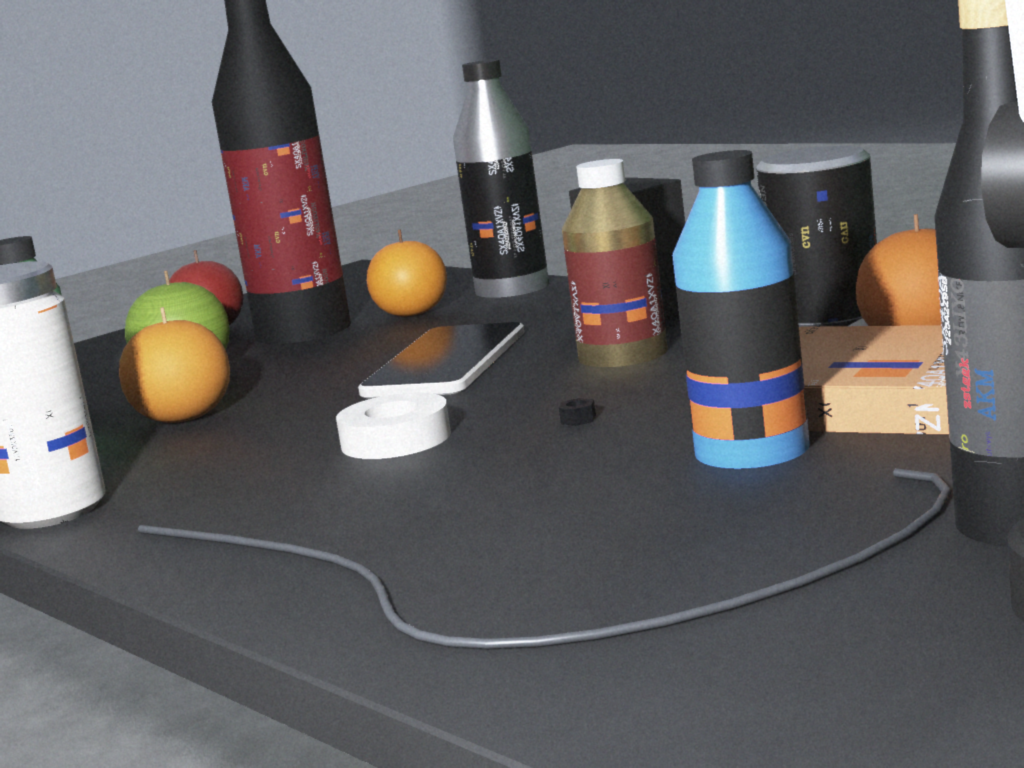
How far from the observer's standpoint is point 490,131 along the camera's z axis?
1.255 metres

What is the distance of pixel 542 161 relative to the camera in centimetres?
677.8

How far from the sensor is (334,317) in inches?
48.97

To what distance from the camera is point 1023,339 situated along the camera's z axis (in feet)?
2.132

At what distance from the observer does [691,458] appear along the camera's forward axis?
33.22 inches

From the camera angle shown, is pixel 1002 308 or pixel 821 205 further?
pixel 821 205

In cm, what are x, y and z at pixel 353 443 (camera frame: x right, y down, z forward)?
(-9.1, 3.4, 92.5)

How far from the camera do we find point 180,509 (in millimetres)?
879

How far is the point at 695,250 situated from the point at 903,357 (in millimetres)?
156

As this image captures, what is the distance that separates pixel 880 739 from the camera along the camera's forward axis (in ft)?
1.769

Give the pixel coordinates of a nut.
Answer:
[577,411]

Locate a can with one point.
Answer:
(823, 225)

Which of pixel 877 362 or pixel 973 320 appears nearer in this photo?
pixel 973 320

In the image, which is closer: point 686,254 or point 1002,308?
point 1002,308

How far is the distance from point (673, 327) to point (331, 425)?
0.860 feet

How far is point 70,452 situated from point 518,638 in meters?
0.341

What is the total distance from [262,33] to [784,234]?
21.14 inches

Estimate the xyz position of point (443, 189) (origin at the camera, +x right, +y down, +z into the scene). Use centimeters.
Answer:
(-27.2, -77.1, 638.6)

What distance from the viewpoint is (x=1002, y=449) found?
0.666 m
